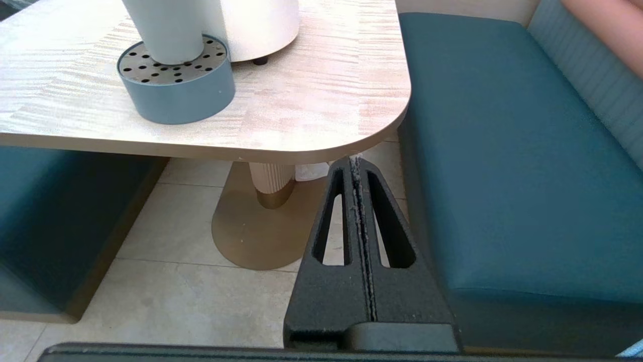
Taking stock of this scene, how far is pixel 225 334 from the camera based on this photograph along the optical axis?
92.3 centimetres

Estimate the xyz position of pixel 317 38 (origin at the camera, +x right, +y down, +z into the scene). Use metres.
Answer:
(-0.007, -0.224, 0.513)

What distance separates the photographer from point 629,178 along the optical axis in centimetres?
74.7

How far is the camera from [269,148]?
346mm

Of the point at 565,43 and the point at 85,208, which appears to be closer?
the point at 85,208

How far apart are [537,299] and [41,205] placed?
1.051 metres

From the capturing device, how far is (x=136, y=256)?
3.529ft

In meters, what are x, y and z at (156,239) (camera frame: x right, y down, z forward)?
(-0.569, 0.198, 1.117)

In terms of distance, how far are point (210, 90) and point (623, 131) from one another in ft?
3.444

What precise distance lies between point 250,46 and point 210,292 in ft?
2.665

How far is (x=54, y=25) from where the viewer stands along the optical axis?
1.730ft

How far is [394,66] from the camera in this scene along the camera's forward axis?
460 millimetres

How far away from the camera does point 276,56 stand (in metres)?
0.474

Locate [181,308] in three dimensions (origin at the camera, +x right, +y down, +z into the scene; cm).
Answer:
(-41.9, 37.9, 96.8)

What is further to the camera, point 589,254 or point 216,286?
point 216,286

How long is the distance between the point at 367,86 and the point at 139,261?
993 mm

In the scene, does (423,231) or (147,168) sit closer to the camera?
(423,231)

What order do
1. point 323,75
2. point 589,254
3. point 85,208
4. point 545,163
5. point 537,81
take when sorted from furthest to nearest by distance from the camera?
1. point 537,81
2. point 85,208
3. point 545,163
4. point 589,254
5. point 323,75

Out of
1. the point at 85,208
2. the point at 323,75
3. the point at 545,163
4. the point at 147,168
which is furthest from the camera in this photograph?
the point at 147,168

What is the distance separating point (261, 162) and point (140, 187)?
3.241 ft

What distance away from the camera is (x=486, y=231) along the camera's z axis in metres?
0.642

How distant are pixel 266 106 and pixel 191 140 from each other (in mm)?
97

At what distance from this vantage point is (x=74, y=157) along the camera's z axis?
82.1cm
